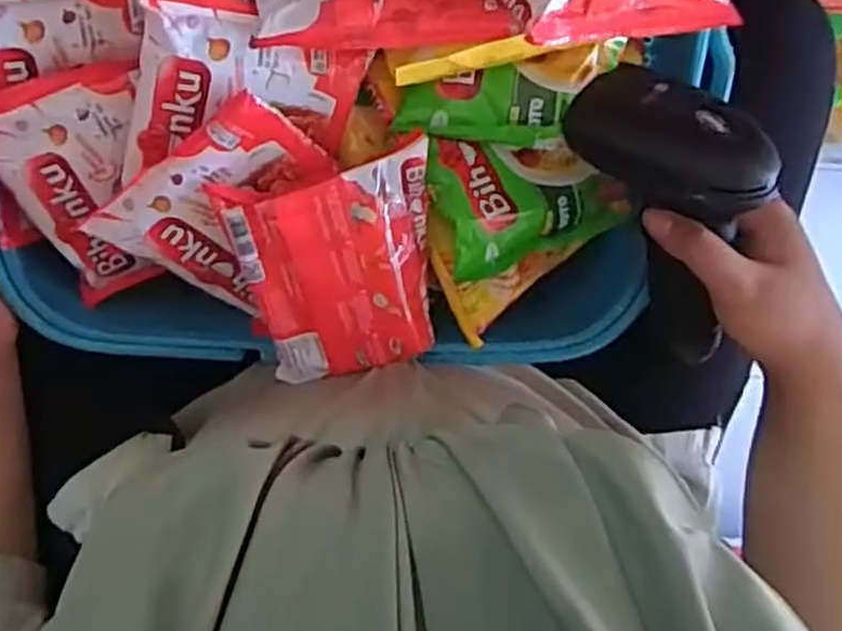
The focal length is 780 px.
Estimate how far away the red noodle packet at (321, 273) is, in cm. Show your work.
Endpoints: (209, 195), (426, 140)
Physical size ~ 11.7 cm
Size in pixels = sqrt((426 - 209)**2 + (195 - 140)**2) = 224 px
Depth = focal length * physical size / size in pixels = 780 * 11.7 / 224 = 40.7 cm
